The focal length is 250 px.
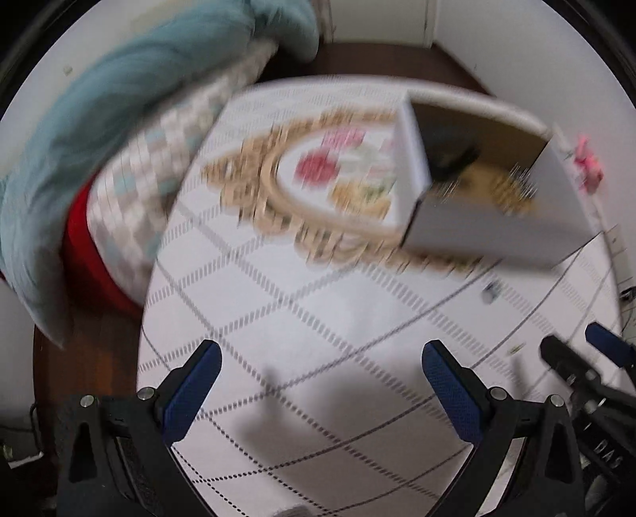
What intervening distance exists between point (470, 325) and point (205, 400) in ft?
0.708

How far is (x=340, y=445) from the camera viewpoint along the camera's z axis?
0.140 m

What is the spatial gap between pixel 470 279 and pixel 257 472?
0.748 feet

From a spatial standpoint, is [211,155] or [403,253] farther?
[211,155]

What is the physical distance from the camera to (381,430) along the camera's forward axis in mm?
141

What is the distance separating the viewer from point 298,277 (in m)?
0.188

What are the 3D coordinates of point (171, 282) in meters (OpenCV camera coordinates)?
(-0.140, 0.012, 0.198)

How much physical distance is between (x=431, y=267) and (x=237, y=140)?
0.851ft

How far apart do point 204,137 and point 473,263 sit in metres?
0.381

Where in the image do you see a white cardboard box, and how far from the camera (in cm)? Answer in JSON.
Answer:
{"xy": [485, 234], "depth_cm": 14.2}

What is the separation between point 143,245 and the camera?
23.3cm

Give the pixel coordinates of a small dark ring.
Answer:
(491,290)

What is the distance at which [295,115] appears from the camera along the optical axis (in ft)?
0.875

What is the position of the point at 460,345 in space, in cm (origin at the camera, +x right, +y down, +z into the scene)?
(10.5, 5.6, 15.5)

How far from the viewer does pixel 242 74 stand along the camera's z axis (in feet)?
1.235

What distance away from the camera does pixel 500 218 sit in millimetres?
121

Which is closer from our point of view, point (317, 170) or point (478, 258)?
point (478, 258)

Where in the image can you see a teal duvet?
[99,111]

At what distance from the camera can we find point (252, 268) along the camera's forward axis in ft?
0.638

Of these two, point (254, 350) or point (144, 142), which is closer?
point (254, 350)
